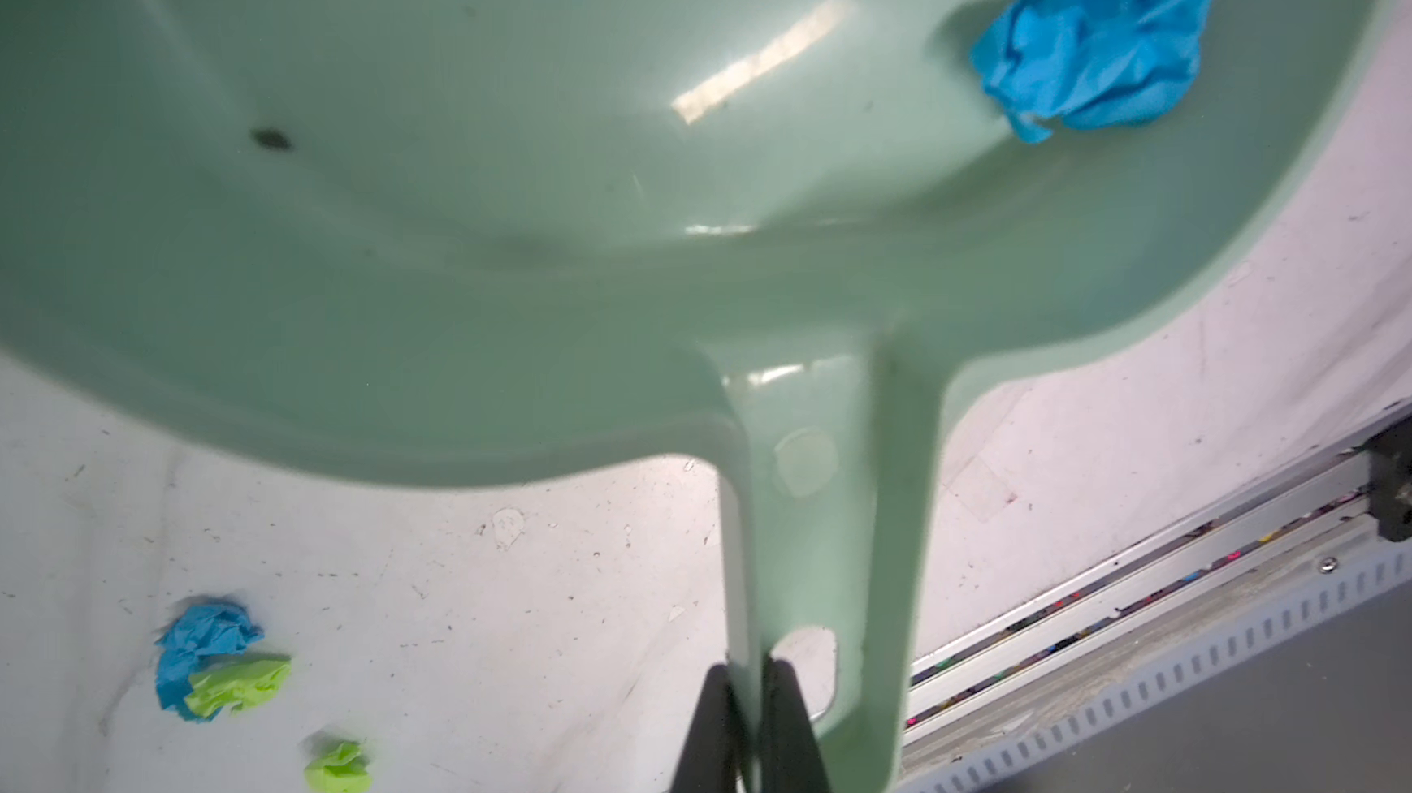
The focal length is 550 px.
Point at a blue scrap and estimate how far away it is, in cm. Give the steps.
Location: (211, 631)
Endpoints: (166, 710), (231, 604)
Size in the image = sqrt((231 - 166)^2 + (710 - 604)^2) = 124 px
Physical size ≈ 4.6 cm
Depth = focal length * physical size / size in the image = 550 * 4.6 / 124 = 20.4 cm
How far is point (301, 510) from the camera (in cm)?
19.6
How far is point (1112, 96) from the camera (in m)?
0.081
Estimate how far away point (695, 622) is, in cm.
24.7
